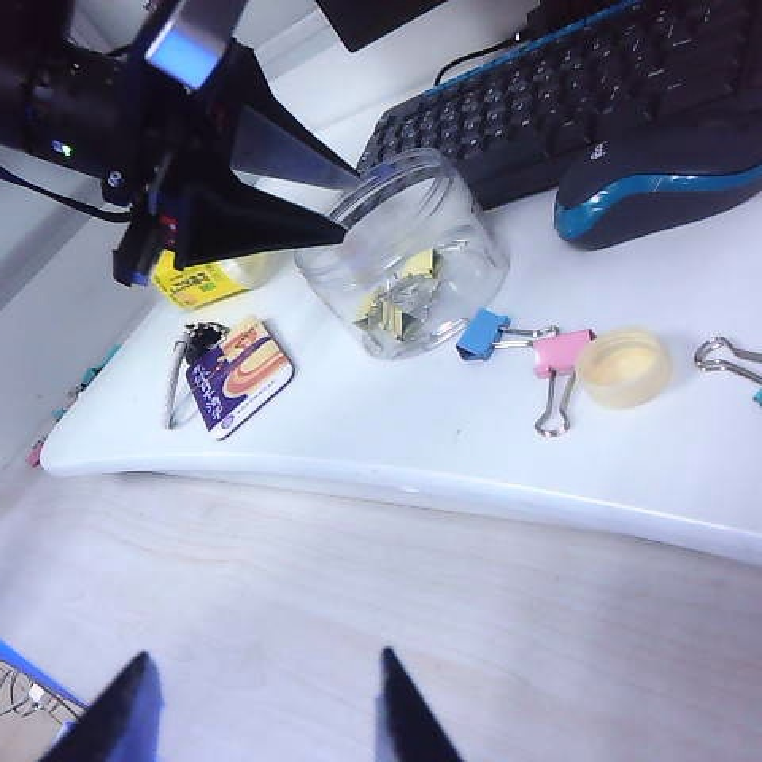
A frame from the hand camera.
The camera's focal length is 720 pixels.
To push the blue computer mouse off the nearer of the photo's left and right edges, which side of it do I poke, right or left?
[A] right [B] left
B
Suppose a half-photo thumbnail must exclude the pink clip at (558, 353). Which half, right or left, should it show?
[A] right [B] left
B
